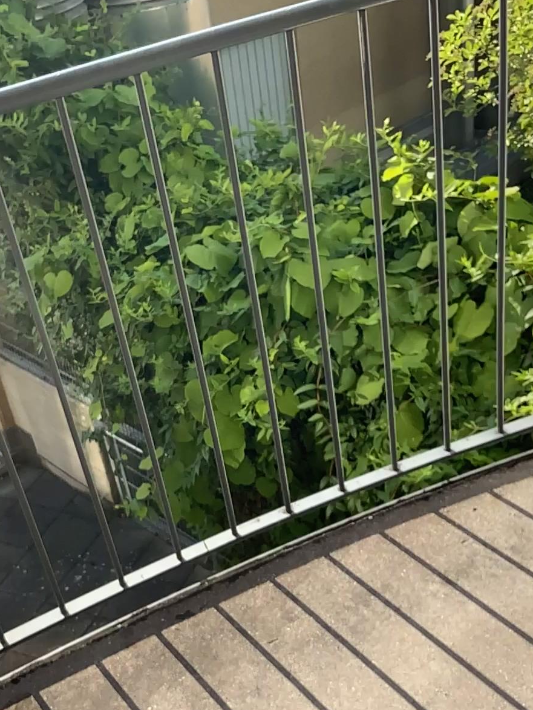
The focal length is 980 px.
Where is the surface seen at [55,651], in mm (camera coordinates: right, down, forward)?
(-409, 578, 1844)

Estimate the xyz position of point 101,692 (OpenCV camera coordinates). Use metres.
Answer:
(-0.30, 0.62, 1.74)

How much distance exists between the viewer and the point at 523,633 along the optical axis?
1745mm

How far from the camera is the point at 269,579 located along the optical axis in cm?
193

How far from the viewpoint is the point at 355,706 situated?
1652 mm

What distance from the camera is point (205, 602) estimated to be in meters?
1.91

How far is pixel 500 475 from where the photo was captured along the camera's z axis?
6.92 feet

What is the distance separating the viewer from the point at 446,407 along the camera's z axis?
4.20 m

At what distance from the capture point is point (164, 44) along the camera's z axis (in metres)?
1.51

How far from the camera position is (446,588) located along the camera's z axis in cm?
186

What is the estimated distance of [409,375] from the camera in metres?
4.28
